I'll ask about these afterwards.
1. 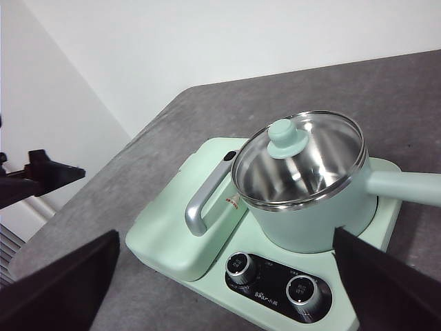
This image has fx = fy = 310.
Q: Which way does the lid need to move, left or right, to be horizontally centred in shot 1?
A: left
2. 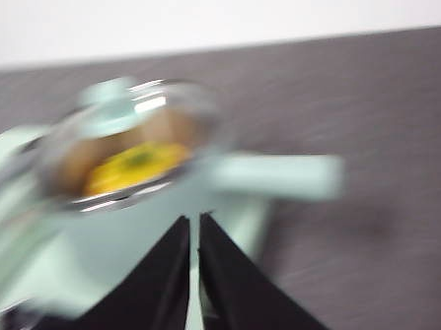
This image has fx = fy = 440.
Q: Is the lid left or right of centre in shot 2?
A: left
